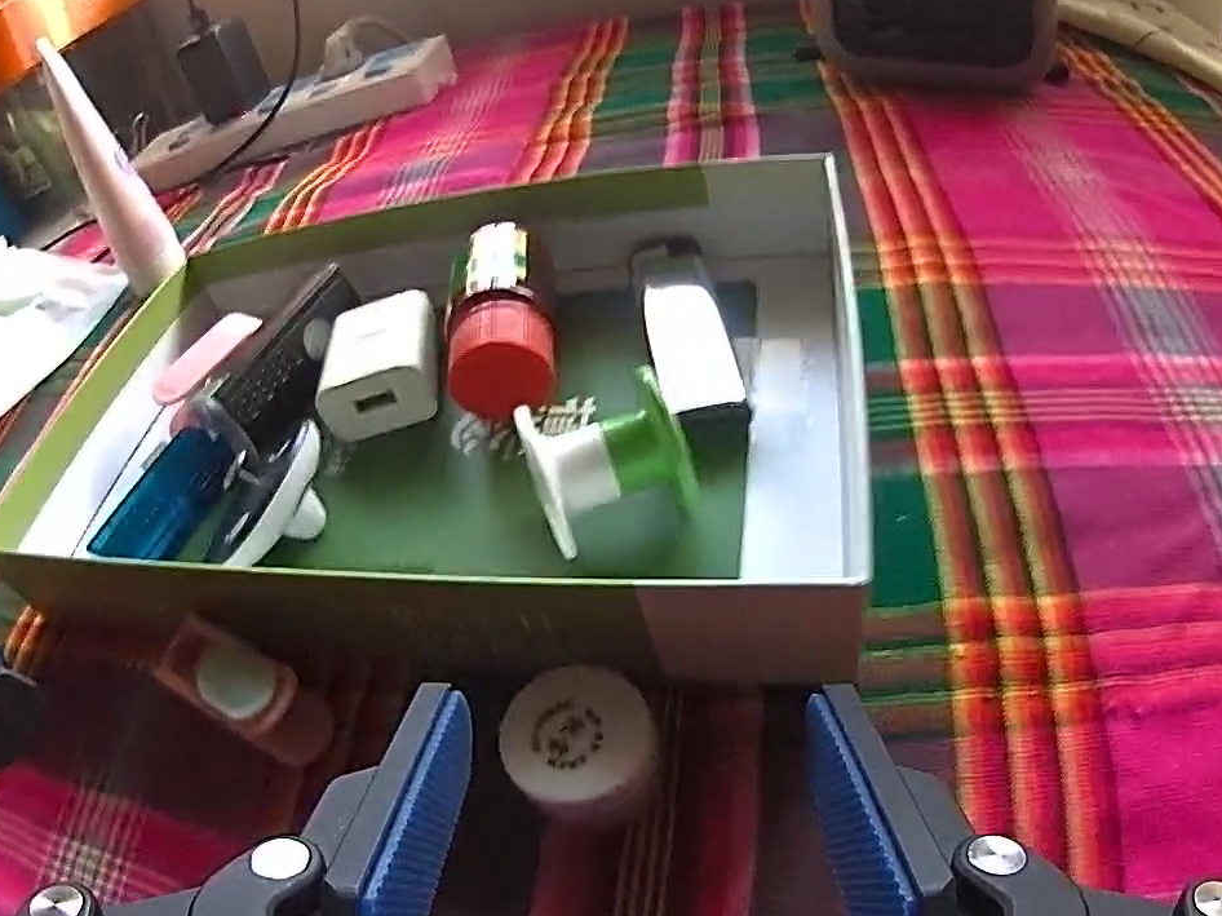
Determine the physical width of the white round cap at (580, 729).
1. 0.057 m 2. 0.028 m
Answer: 2. 0.028 m
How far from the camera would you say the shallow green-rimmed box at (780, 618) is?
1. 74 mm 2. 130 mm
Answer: 2. 130 mm
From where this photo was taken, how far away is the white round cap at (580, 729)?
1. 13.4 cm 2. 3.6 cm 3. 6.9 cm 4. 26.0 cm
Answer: 1. 13.4 cm
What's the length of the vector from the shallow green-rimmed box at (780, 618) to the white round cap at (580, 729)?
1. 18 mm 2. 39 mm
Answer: 2. 39 mm
